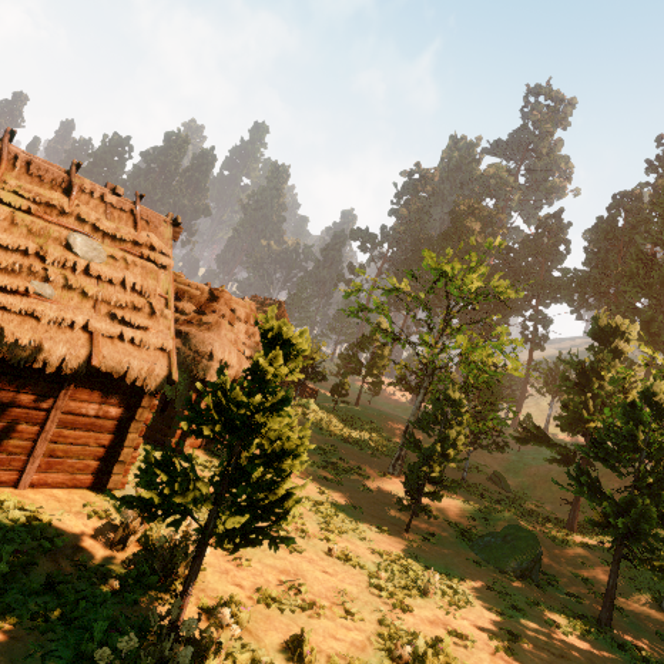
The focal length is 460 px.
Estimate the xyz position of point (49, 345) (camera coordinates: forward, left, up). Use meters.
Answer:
(11.22, 6.47, -0.25)

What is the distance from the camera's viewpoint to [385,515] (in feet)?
66.8

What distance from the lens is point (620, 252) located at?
1982 inches

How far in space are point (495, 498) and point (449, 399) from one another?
1168cm

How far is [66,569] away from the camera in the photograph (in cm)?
1009

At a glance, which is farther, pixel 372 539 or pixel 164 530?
pixel 372 539

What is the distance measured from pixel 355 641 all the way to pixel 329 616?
3.02ft

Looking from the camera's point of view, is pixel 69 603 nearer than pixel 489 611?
Yes

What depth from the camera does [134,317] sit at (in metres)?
13.1

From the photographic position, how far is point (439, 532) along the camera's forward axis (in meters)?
20.5

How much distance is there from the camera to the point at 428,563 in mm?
16572

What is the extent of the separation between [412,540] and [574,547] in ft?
35.2

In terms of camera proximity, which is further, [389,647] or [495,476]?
[495,476]

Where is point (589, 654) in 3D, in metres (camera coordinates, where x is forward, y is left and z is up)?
(13.65, -7.62, -9.43)

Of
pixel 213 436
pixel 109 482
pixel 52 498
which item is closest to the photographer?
pixel 213 436

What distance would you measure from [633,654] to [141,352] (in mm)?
17344

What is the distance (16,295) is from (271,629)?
9.38m

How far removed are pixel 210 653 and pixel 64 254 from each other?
9.90 meters

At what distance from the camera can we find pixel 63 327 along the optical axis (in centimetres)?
1168

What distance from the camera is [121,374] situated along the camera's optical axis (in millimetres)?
12469

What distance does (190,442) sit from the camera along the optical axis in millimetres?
19444

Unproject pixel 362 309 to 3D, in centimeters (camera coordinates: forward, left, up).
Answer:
(2725, -194, 140)

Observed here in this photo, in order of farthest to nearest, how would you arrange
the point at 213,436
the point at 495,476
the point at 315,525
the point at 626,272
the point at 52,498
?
the point at 626,272 → the point at 495,476 → the point at 315,525 → the point at 52,498 → the point at 213,436
